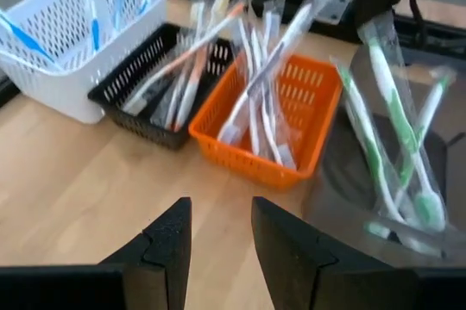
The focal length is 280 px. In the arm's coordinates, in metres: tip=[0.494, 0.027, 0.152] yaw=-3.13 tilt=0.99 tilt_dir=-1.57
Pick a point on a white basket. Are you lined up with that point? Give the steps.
White basket: pixel (54, 20)
Going straight down, the gripper lands at: (204, 290)
Gap right in the picture ≈ -0.193 m
Gap up in the picture ≈ 0.318 m
Picture right, in the arm's axes = (cos(yaw), sin(yaw)) = (cos(-3.13), sin(-3.13)) = (-1.000, -0.012)
Picture up, in the arm's axes = (-sin(yaw), cos(yaw)) = (0.012, -1.000)
Move = gap right × picture right + gap up × picture up = -0.193 × (-1.000, -0.012) + 0.318 × (0.012, -1.000) = (0.197, -0.316) m
Target = tip + move = (0.494, 0.027) + (0.197, -0.316) = (0.691, -0.289) m
Length of the move = √(0.197² + (-0.316)²) = 0.372 m
Lined up (within 0.02 m)? 0.372 ≥ 0.02, so no
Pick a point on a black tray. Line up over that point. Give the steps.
Black tray: pixel (110, 94)
Going straight down, the gripper lands at: (204, 290)
Gap right in the picture ≈ -0.100 m
Gap up in the picture ≈ 0.190 m
Picture right, in the arm's axes = (cos(yaw), sin(yaw)) = (cos(-3.13), sin(-3.13)) = (-1.000, -0.012)
Picture up, in the arm's axes = (-sin(yaw), cos(yaw)) = (0.012, -1.000)
Move = gap right × picture right + gap up × picture up = -0.100 × (-1.000, -0.012) + 0.190 × (0.012, -1.000) = (0.102, -0.189) m
Target = tip + move = (0.494, 0.027) + (0.102, -0.189) = (0.596, -0.162) m
Length of the move = √(0.102² + (-0.189)²) = 0.215 m
Lined up before moving (within 0.02 m)? 0.215 ≥ 0.02, so no
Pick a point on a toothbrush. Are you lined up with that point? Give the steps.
Toothbrush: pixel (10, 27)
Going straight down, the gripper lands at: (204, 290)
Gap right in the picture ≈ -0.214 m
Gap up in the picture ≈ 0.254 m
Picture right, in the arm's axes = (cos(yaw), sin(yaw)) = (cos(-3.13), sin(-3.13)) = (-1.000, -0.012)
Picture up, in the arm's axes = (-sin(yaw), cos(yaw)) = (0.012, -1.000)
Move = gap right × picture right + gap up × picture up = -0.214 × (-1.000, -0.012) + 0.254 × (0.012, -1.000) = (0.217, -0.251) m
Target = tip + move = (0.494, 0.027) + (0.217, -0.251) = (0.711, -0.224) m
Length of the move = √(0.217² + (-0.251)²) = 0.332 m
Lined up (within 0.02 m)? 0.332 ≥ 0.02, so no
